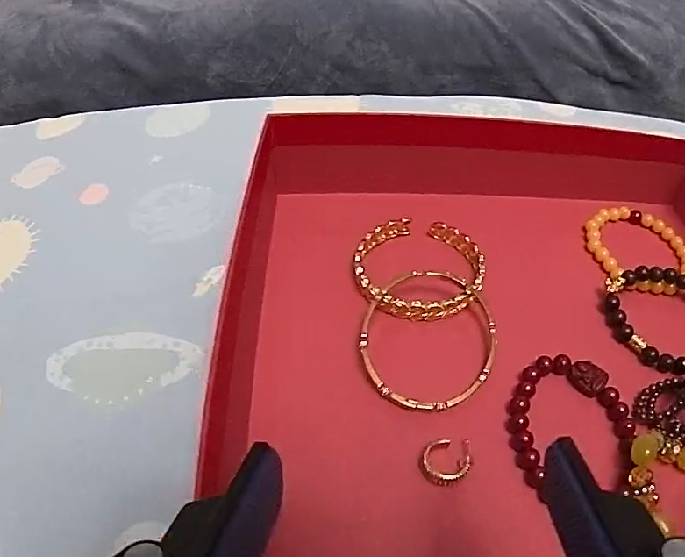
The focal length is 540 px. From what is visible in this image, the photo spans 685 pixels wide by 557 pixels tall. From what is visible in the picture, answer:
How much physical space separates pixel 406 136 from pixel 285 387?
0.447ft

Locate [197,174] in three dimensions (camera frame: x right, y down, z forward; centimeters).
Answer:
(-8.6, -6.1, 30.7)

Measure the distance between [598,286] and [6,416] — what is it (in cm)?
28.0

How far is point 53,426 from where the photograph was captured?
195 millimetres

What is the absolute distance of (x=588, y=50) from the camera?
0.71 m

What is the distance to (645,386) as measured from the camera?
20.0 cm

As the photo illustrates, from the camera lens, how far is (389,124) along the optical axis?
0.26 m

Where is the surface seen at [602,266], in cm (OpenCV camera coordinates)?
(12.9, -0.7, 24.8)

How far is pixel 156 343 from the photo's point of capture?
0.22 meters

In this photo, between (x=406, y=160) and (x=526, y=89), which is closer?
(x=406, y=160)

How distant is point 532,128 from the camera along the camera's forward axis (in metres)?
0.25

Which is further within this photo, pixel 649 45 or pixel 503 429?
pixel 649 45

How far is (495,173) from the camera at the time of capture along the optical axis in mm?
275

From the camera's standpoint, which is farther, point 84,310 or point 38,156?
point 38,156

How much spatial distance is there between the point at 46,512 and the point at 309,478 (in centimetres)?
10.4

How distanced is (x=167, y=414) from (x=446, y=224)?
161mm

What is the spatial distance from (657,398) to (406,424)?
0.347 feet

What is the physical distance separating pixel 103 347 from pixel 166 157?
0.14 metres

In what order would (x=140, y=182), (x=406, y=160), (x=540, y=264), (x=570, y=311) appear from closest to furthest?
(x=570, y=311)
(x=540, y=264)
(x=406, y=160)
(x=140, y=182)

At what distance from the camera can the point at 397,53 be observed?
0.72 m

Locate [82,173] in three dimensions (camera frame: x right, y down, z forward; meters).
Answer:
(-0.169, -0.068, 0.315)

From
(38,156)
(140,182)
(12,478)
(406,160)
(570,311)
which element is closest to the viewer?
(12,478)

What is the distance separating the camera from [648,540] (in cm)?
7.3
